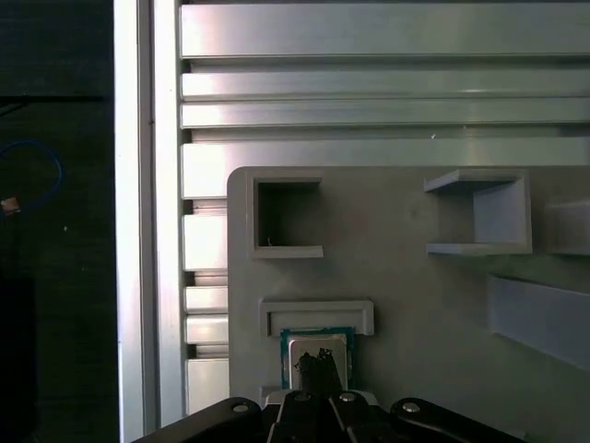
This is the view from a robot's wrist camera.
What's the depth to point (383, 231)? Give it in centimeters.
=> 19.9 centimeters
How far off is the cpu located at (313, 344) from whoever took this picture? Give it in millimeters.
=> 181 millimeters
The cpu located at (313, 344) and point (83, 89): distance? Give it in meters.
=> 1.178 meters
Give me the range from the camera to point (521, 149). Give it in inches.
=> 8.2 inches
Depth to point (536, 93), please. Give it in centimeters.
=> 21.1 centimeters
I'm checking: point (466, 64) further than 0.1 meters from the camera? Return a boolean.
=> true
